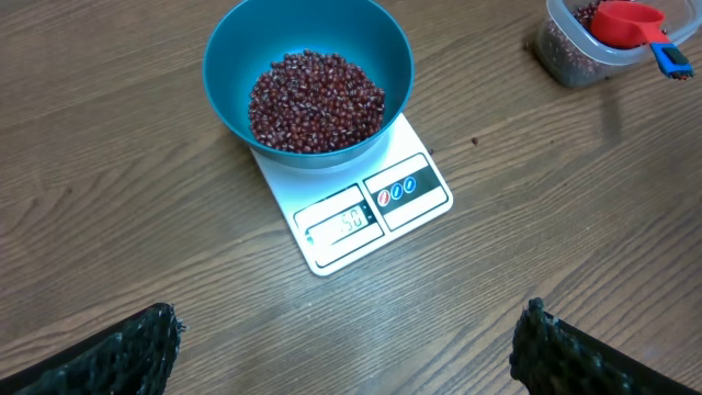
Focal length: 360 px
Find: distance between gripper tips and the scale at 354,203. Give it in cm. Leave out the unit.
23.9
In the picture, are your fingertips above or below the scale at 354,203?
below
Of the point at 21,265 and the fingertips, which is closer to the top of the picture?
the point at 21,265
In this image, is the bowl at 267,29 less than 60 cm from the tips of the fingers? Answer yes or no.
yes
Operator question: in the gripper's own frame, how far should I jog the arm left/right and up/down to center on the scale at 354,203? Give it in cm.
right 0.2 / down 7.8
